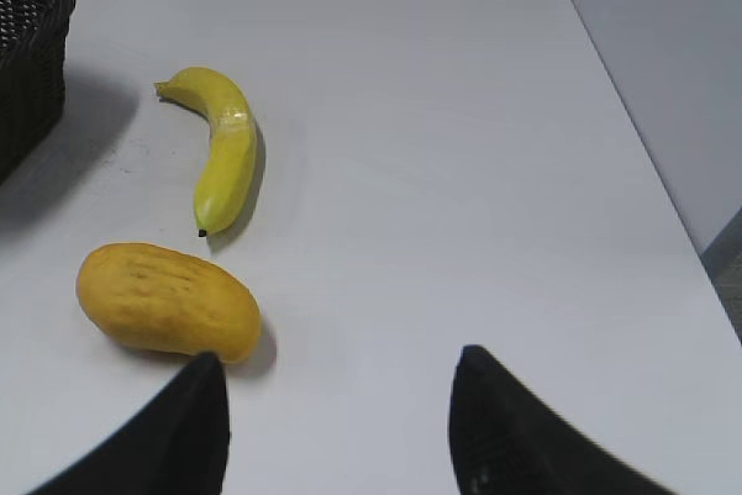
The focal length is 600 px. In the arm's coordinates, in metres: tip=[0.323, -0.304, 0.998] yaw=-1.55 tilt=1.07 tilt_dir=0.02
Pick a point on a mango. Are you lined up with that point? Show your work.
Mango: pixel (168, 303)
Going straight down, the gripper lands: below the image
Error right in the image ≈ -0.091 m
Error up in the image ≈ 0.137 m
Image right, in the arm's axes = (cos(yaw), sin(yaw)) = (cos(-1.55), sin(-1.55)) = (0.021, -1.000)
Image up, in the arm's axes = (-sin(yaw), cos(yaw)) = (1.000, 0.021)
Move = error right · image right + error up · image up = -0.091 · (0.021, -1.000) + 0.137 · (1.000, 0.021) = (0.135, 0.094) m
New position = tip + move = (0.323, -0.304) + (0.135, 0.094) = (0.458, -0.210) m
Length of the move = √(0.135² + 0.094²) = 0.165 m
Lined up (within 0.02 m)? 0.165 ≥ 0.02, so no
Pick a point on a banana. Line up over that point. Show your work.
Banana: pixel (226, 147)
Going straight down, the gripper lands: below the image
Error right in the image ≈ -0.075 m
Error up in the image ≈ 0.283 m
Image right, in the arm's axes = (cos(yaw), sin(yaw)) = (cos(-1.55), sin(-1.55)) = (0.021, -1.000)
Image up, in the arm's axes = (-sin(yaw), cos(yaw)) = (1.000, 0.021)
Move = error right · image right + error up · image up = -0.075 · (0.021, -1.000) + 0.283 · (1.000, 0.021) = (0.281, 0.081) m
New position = tip + move = (0.323, -0.304) + (0.281, 0.081) = (0.604, -0.223) m
Length of the move = √(0.281² + 0.081²) = 0.292 m
Already lined up (within 0.02 m)? 0.292 ≥ 0.02, so no
